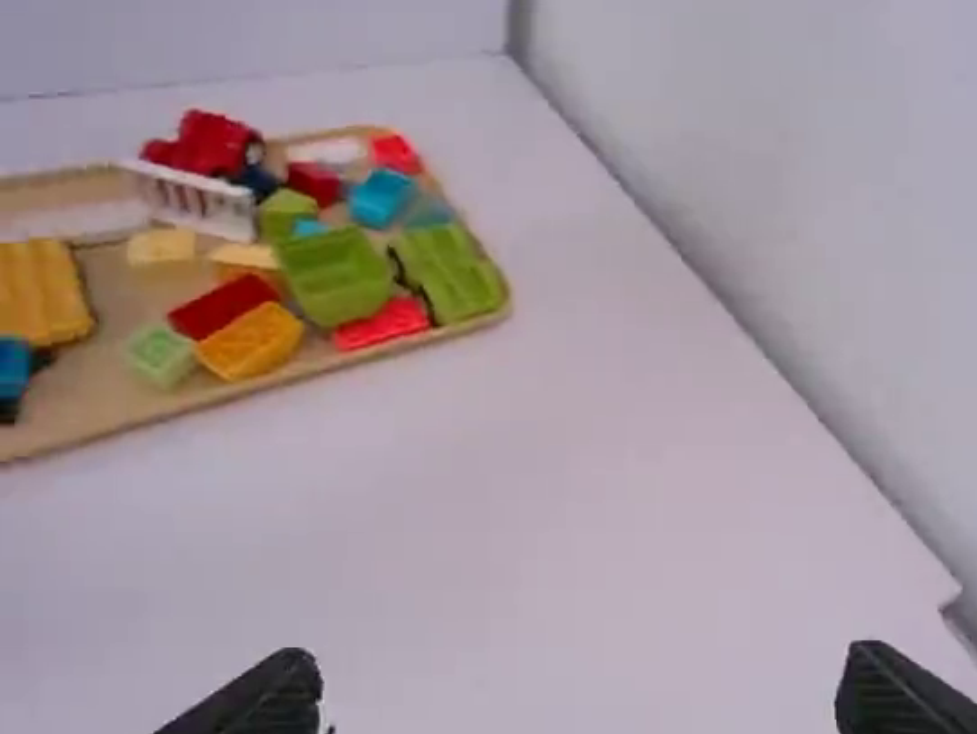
Q: How close are the fingertips to the green box-like block at (163, 354), distance-wise? Reply in plain English.
A: 44.0 cm, roughly.
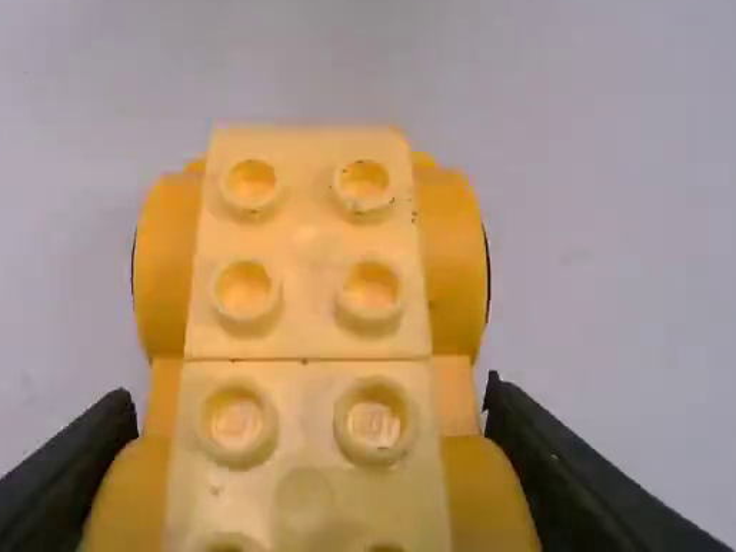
Q: How close are the fingertips to the curved yellow brick at (165, 238), distance-wise? Reply in plain English.
A: 3.9 cm, roughly.
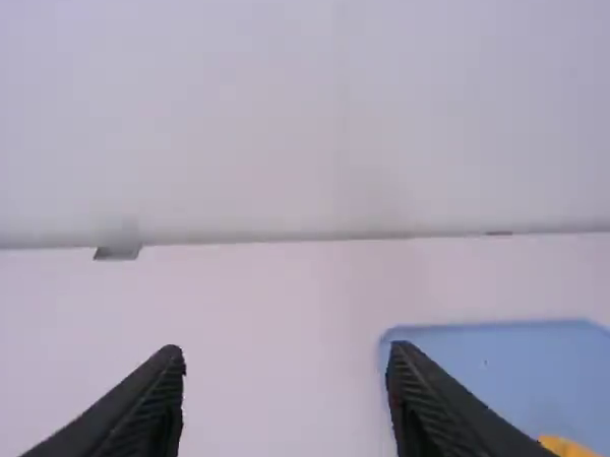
Q: How close are the fingertips to the blue tray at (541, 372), distance-wise? Reply in plain English.
A: 44.2 cm, roughly.
